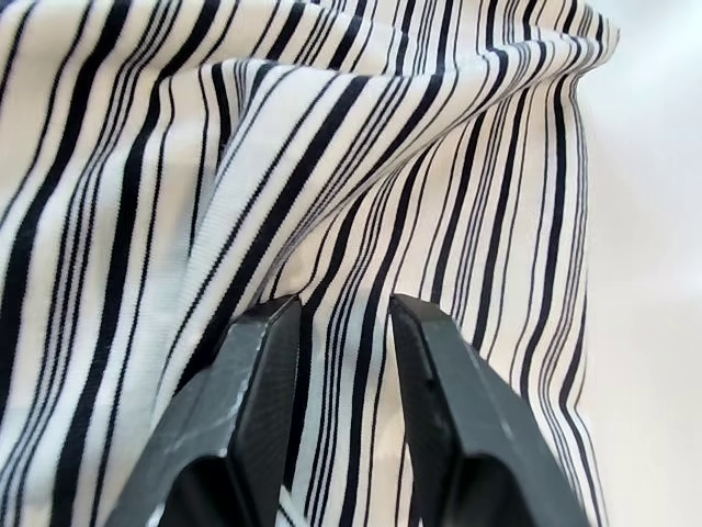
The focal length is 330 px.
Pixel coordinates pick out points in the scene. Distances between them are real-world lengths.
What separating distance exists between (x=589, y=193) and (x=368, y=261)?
0.381ft

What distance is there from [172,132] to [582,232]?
153mm

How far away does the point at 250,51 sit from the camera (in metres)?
0.10

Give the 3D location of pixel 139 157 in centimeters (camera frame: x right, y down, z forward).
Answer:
(-5.6, -3.3, 8.8)

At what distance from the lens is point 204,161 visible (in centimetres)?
9.1

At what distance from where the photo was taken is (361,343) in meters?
0.11

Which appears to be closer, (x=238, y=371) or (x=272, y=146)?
(x=238, y=371)

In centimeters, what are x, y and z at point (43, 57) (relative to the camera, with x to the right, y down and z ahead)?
(-7.5, -5.5, 7.9)

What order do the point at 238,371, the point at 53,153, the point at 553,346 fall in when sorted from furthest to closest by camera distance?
the point at 553,346
the point at 53,153
the point at 238,371

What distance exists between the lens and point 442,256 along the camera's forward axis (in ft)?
0.40

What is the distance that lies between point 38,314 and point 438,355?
93 mm

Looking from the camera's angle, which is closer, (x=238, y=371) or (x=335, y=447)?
(x=238, y=371)

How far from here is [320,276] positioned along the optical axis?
105mm

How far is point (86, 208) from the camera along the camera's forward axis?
0.273 feet

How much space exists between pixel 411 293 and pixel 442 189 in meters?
0.04

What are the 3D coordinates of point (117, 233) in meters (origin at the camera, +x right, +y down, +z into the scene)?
(-0.059, -0.013, 0.085)

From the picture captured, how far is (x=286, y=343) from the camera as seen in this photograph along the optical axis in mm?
82

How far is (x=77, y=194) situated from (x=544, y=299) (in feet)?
0.50

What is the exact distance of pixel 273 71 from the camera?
0.09 meters

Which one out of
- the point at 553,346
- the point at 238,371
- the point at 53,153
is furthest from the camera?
the point at 553,346

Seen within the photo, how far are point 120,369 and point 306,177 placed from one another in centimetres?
6.6

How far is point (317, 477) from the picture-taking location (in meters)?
0.10

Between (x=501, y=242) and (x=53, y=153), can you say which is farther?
(x=501, y=242)
